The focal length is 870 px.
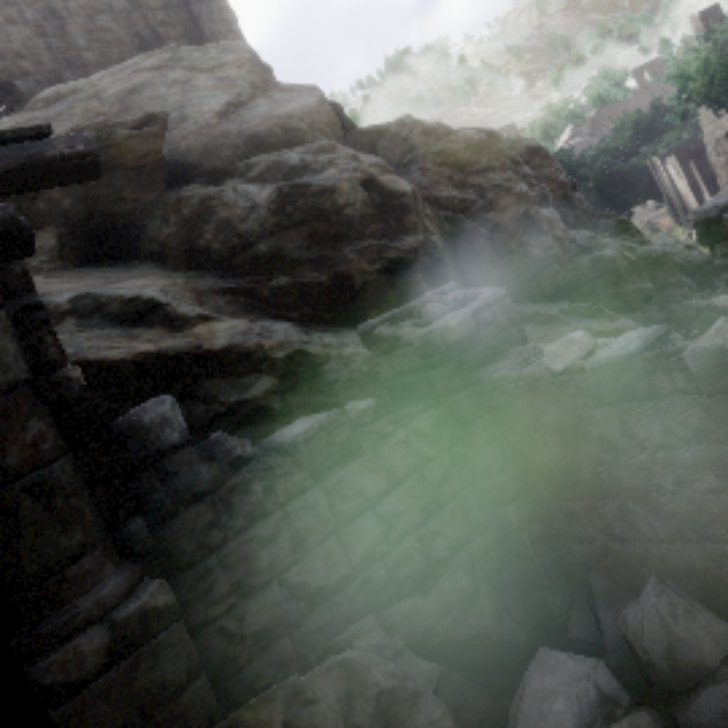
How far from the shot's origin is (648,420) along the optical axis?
8119 mm

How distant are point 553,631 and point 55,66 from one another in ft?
61.7

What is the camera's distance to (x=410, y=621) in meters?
8.99

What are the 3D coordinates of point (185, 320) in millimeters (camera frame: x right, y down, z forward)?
(-2269, -659, 11967)

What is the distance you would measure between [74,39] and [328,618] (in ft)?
62.2

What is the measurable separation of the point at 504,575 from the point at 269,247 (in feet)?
23.0

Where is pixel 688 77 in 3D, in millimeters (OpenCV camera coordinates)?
(12303, -10775, 30200)

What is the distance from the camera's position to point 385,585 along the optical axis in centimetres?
920

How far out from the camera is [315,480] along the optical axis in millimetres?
8945

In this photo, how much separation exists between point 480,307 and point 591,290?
36.3 ft

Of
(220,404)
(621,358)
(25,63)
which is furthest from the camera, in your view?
(25,63)

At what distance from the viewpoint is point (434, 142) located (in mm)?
18430

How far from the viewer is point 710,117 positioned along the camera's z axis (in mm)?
47583

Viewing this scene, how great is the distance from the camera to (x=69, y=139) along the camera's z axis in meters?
4.10

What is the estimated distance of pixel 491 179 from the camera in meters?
18.5

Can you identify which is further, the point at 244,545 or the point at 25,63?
the point at 25,63

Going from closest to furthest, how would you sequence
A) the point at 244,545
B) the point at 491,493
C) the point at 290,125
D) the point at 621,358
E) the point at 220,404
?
the point at 621,358
the point at 244,545
the point at 491,493
the point at 220,404
the point at 290,125

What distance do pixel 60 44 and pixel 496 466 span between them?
18195 mm

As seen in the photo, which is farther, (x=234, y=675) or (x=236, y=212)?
(x=236, y=212)

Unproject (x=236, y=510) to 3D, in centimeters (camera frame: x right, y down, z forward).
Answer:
(-107, 122, 850)

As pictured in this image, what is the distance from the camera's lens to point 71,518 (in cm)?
723

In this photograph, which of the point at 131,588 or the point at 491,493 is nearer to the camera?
the point at 131,588

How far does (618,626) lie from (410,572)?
2170mm
